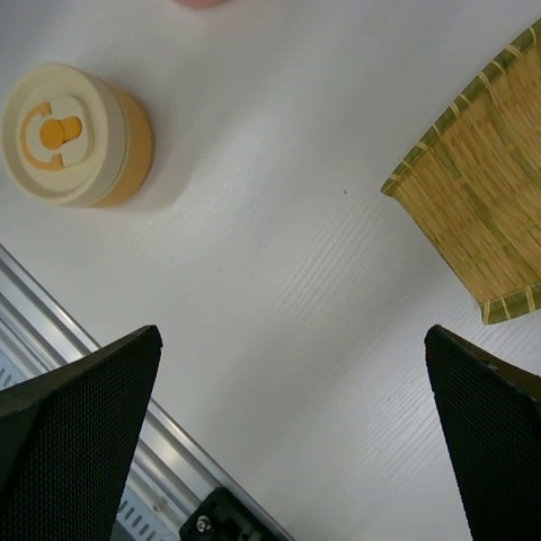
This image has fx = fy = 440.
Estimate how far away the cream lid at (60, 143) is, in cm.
37.3
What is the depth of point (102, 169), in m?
0.355
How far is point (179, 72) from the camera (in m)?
0.396
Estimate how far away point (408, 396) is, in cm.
35.9
